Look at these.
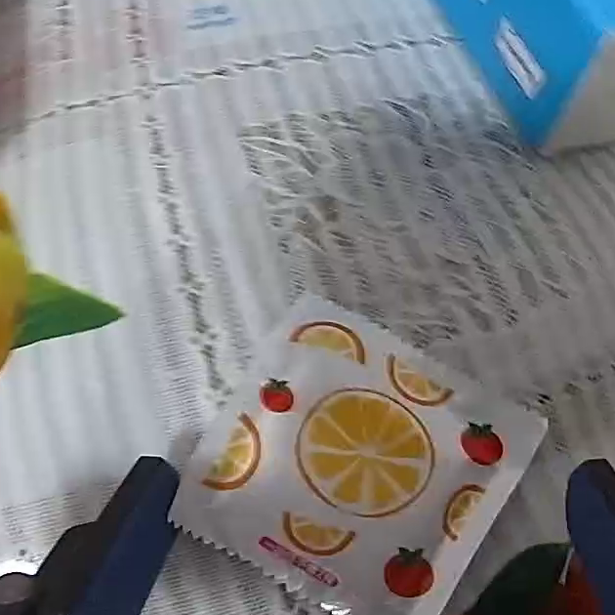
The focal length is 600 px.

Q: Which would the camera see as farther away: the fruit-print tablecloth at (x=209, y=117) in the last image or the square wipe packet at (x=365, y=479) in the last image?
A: the fruit-print tablecloth
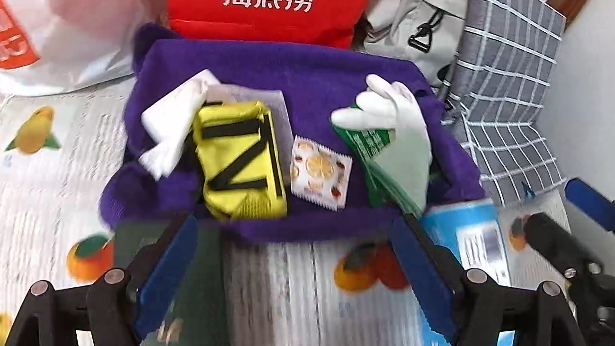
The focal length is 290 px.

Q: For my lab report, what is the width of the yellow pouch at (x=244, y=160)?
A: 7.0 centimeters
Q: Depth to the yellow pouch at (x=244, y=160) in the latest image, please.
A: 24.2 centimeters
